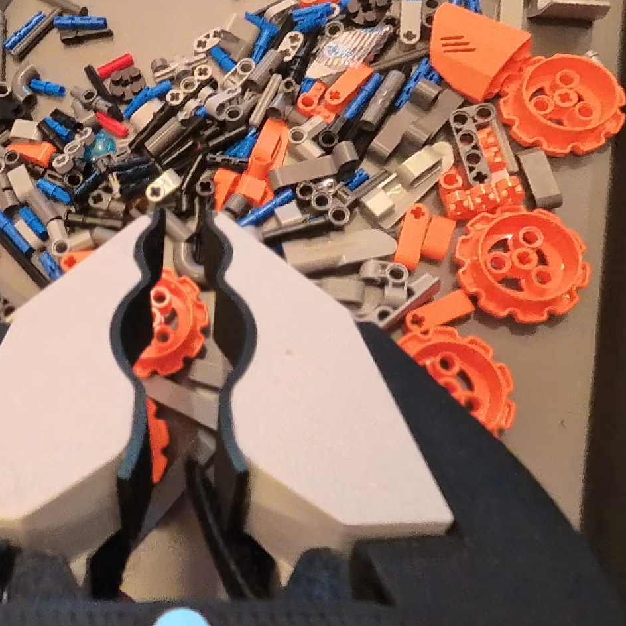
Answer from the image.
Of the orange toothed wheel at (173, 320) and the spot at pixel (56, 323), nearest the camera position is the spot at pixel (56, 323).
From where the picture was taken, the spot at pixel (12, 423) is about 0.069 m away.
From the lens, the spot at pixel (362, 276) is about 0.194 m away.
The spot at pixel (360, 305) sits 0.195 m from the camera.
